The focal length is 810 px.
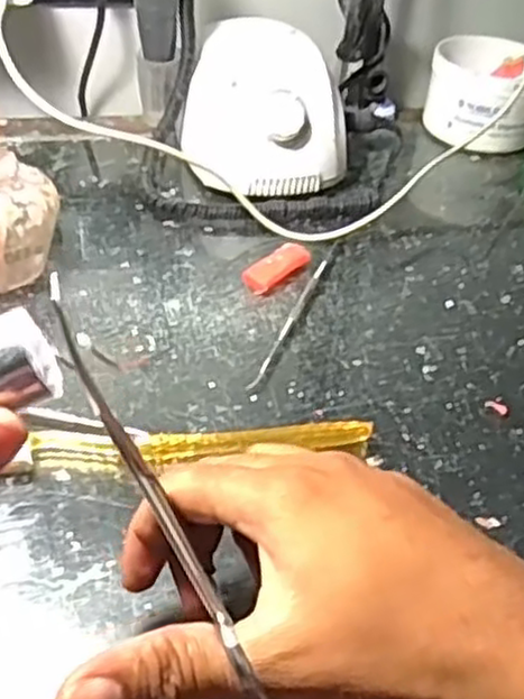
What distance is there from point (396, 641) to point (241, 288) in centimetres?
28.2

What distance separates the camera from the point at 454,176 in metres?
0.63

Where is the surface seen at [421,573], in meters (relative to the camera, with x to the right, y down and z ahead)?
(0.045, 0.063, 0.224)

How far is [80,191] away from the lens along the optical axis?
54.2 cm

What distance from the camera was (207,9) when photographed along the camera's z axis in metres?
0.63

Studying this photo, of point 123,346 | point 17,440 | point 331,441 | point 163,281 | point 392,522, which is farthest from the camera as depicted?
point 163,281

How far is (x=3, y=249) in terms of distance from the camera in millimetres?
420

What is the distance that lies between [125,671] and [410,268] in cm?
35.1

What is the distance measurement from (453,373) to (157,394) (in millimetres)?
157

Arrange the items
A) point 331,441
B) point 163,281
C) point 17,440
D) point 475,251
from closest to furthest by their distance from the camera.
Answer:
point 17,440 < point 331,441 < point 163,281 < point 475,251

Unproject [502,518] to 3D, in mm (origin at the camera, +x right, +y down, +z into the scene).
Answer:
(106, 75, 353)

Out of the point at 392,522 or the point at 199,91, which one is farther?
the point at 199,91

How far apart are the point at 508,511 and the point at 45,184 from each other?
0.945ft

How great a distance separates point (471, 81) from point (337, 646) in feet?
1.66

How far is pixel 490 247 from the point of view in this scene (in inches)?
20.79

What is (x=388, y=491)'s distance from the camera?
0.25m

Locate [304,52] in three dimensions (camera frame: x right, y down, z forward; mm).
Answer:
(29, -203, 558)

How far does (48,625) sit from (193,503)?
3.42 inches

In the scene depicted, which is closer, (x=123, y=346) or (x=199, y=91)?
(x=123, y=346)

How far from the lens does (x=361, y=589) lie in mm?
220

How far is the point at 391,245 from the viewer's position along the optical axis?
1.711 feet

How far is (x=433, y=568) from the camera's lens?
0.23 m

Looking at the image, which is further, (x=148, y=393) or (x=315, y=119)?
(x=315, y=119)
